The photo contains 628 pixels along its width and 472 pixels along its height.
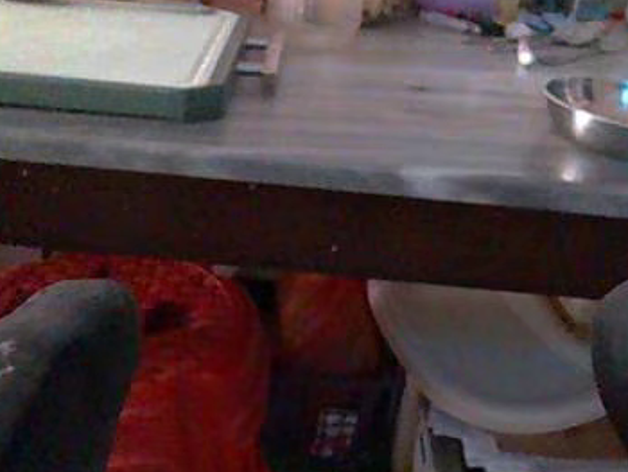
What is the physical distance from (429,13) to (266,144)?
47.3cm

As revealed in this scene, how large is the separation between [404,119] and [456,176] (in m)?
0.10

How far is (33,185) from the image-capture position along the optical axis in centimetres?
43.6

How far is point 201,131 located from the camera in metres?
0.45

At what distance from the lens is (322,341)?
3.427ft

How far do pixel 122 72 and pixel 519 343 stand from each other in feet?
2.33

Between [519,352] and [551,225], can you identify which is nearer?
[551,225]

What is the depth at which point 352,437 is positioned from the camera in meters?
1.12

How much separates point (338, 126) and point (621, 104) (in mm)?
227

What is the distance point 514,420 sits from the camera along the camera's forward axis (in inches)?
34.57

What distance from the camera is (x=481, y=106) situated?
22.09 inches

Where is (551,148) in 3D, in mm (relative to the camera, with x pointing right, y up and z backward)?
(158, 58, -487)

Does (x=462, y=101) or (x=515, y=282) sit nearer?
(x=515, y=282)

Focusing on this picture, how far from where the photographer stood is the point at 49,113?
17.82 inches

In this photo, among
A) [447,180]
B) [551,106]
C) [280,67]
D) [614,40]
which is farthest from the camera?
[614,40]

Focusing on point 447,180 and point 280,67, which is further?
point 280,67

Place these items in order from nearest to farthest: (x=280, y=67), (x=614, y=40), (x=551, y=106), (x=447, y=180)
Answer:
(x=447, y=180) → (x=551, y=106) → (x=280, y=67) → (x=614, y=40)

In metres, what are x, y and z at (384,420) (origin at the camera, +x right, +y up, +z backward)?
(0.109, -0.285, -1.109)

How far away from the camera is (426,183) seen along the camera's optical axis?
424 millimetres

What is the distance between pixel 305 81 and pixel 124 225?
0.20 meters

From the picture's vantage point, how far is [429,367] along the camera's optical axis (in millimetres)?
942

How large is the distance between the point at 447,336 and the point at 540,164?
0.57 metres

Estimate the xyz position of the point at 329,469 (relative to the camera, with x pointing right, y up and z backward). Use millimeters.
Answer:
(25, -375, -1152)
